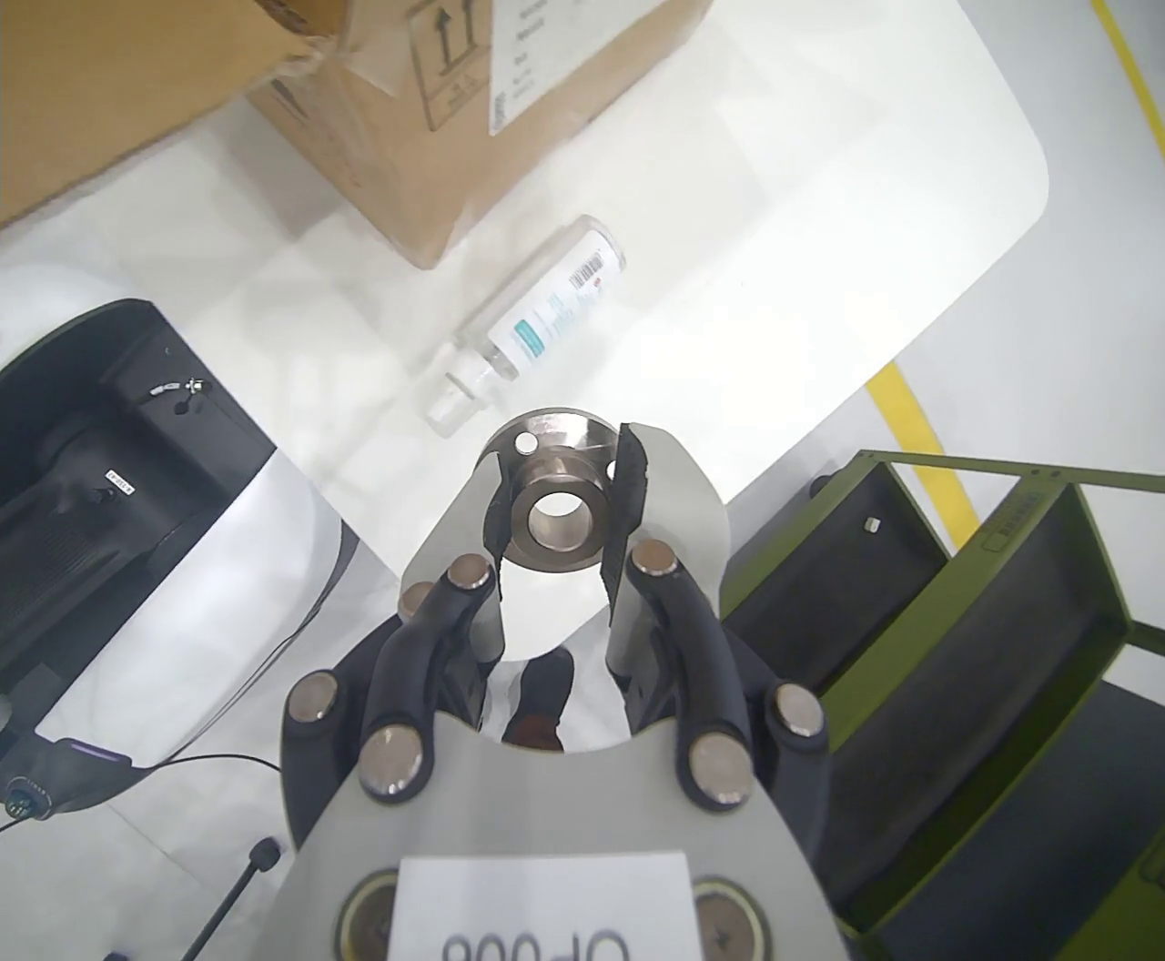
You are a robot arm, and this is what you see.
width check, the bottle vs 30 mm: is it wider Yes
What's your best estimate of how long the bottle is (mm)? 143 mm
